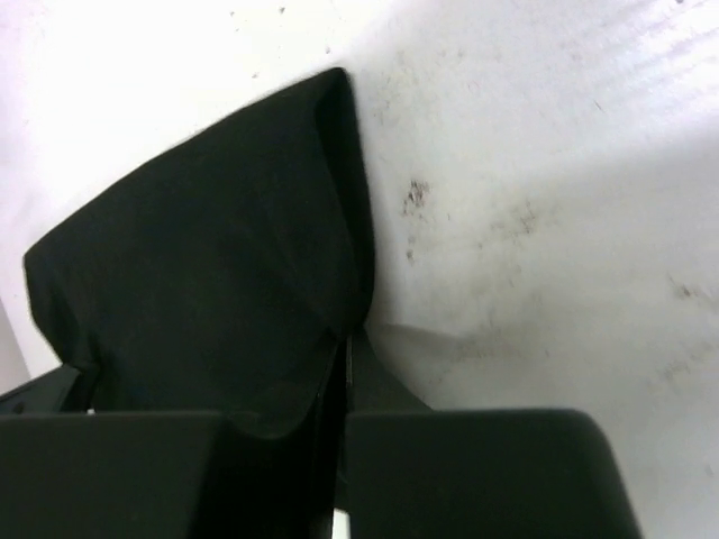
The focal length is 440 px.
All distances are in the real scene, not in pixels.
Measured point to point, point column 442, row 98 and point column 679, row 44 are 2.0 inches apart.
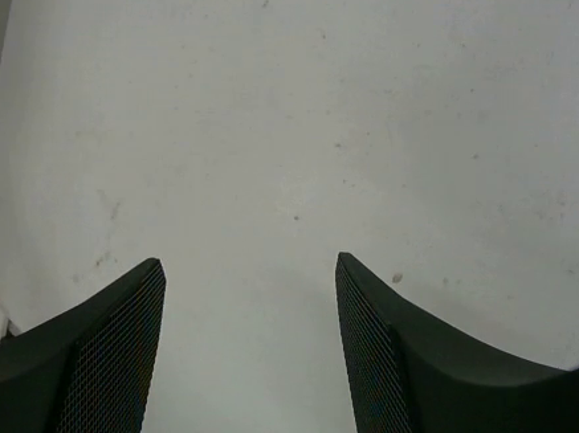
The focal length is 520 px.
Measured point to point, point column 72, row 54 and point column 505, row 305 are 16.9 inches apart.
